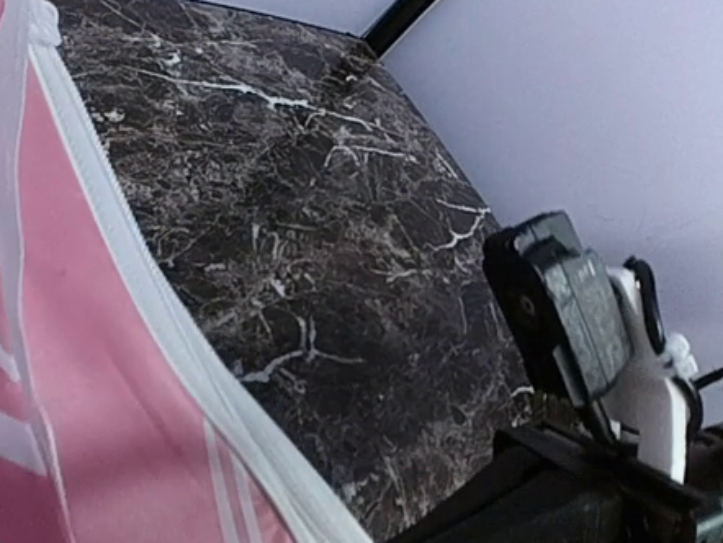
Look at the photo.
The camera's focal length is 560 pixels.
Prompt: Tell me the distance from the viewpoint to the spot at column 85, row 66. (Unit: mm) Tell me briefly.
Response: From the viewpoint of this photo, the spot at column 85, row 66 is 355 mm away.

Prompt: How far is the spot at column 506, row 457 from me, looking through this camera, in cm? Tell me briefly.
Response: The camera is separated from the spot at column 506, row 457 by 18.0 cm.

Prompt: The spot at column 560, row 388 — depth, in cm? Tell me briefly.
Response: The camera sees the spot at column 560, row 388 at a depth of 15.7 cm.

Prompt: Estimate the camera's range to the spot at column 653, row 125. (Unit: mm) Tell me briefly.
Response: The spot at column 653, row 125 is at a depth of 616 mm.

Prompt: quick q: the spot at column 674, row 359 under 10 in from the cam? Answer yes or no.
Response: Yes

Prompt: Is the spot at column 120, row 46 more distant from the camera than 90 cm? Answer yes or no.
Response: No

